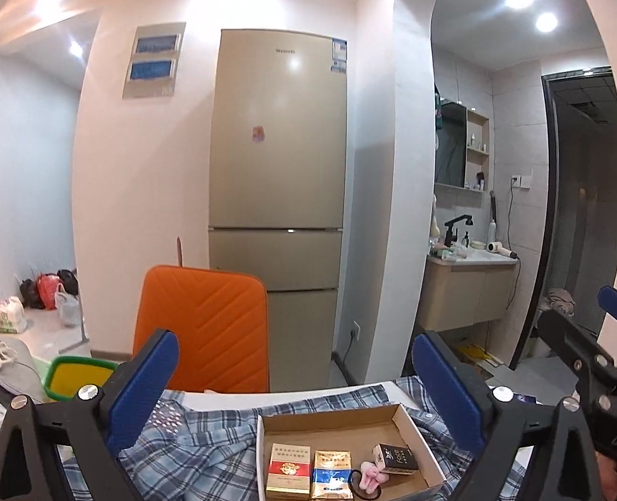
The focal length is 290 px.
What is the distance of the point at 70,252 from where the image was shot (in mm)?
2510

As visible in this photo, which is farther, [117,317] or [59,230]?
[59,230]

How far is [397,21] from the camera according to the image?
3.421 ft

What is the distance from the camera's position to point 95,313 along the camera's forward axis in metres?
1.405

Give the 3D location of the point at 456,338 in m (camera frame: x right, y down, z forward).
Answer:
(1.224, 0.718, 2.070)

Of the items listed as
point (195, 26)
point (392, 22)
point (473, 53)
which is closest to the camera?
point (392, 22)

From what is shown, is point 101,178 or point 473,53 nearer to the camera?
point 101,178

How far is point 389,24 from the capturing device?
3.477 feet

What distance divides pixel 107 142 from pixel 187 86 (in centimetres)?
55.1

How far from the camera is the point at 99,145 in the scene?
1.218m

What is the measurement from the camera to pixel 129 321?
1.472 meters

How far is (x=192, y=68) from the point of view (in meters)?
1.258

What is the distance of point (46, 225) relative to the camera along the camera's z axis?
2088 mm

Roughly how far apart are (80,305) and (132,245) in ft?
3.136

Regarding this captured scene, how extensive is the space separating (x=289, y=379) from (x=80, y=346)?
5.196 ft

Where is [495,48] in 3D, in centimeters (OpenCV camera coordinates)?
(137.9, -144.5, 135.6)

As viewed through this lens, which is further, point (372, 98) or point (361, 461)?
point (372, 98)

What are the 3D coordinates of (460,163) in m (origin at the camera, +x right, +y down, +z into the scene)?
(1.040, -0.585, 1.691)

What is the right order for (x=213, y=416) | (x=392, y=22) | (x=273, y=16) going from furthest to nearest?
(x=273, y=16), (x=392, y=22), (x=213, y=416)

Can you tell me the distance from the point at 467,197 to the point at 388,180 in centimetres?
96.4

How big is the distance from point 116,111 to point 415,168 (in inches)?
63.16

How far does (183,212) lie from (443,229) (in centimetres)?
162.9

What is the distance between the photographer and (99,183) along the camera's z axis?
1.267 m
